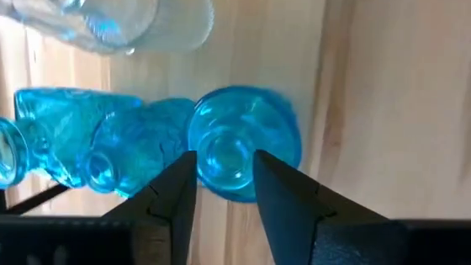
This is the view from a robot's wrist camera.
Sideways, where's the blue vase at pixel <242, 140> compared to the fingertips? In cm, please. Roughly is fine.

1 cm right

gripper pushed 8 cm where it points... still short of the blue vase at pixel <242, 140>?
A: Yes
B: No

B

